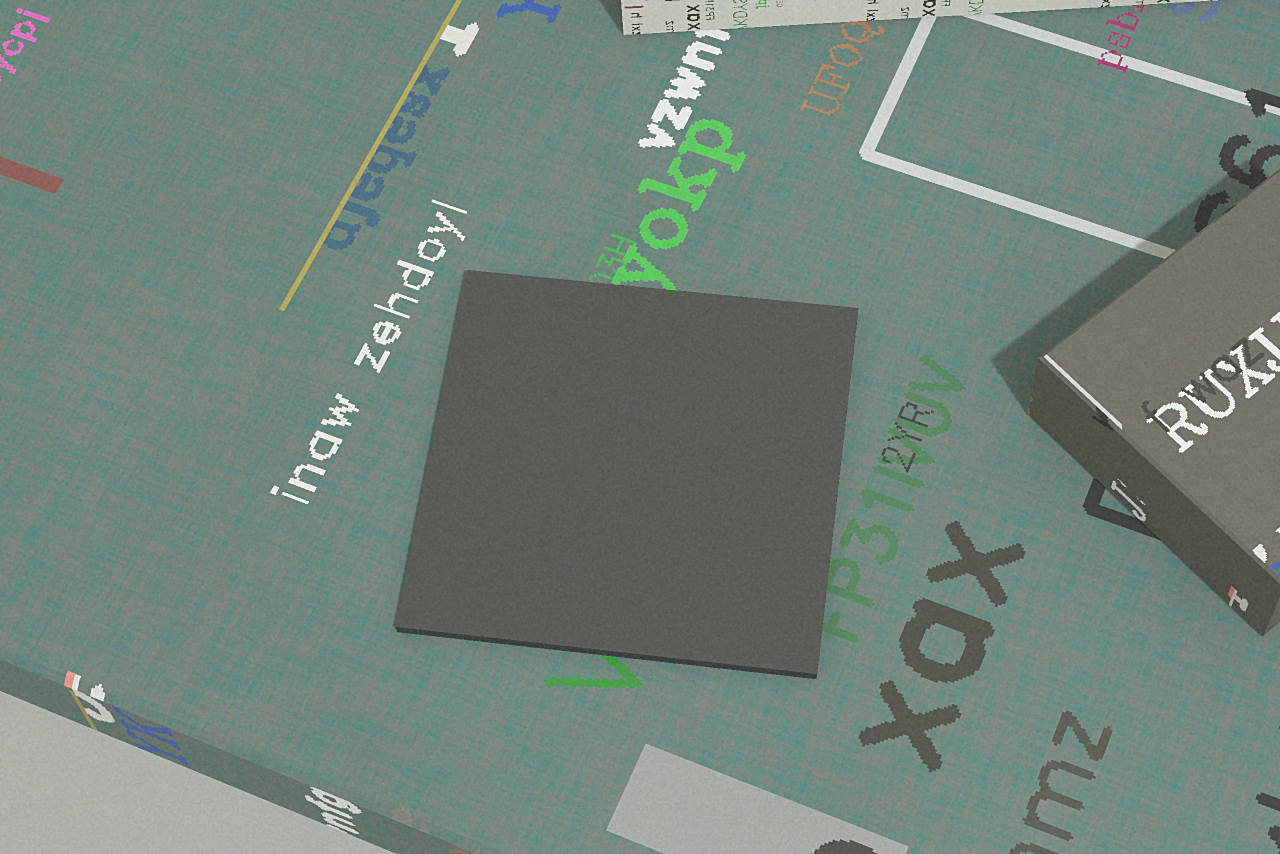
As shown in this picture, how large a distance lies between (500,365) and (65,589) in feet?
0.372

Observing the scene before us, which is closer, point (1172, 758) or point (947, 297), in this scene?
point (1172, 758)

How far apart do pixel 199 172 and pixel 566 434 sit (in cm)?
12.2

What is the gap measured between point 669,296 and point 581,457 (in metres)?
0.048

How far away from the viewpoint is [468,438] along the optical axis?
59.5cm

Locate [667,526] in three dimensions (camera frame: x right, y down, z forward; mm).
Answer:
(6, 23, 582)

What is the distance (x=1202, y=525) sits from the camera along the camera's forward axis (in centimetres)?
55.7

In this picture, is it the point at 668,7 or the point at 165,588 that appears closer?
the point at 165,588

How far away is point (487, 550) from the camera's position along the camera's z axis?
0.581 meters

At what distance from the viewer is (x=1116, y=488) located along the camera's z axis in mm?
581

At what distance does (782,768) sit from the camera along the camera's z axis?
0.557 m

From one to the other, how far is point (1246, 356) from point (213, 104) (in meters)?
0.265

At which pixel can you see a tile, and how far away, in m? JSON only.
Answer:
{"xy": [634, 474], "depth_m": 0.589}

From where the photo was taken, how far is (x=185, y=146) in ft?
2.106

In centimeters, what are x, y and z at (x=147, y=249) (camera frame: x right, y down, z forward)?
(-12.2, -4.4, 62.7)

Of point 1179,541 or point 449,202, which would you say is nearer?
point 1179,541

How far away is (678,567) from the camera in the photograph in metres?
0.577

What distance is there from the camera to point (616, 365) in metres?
0.603
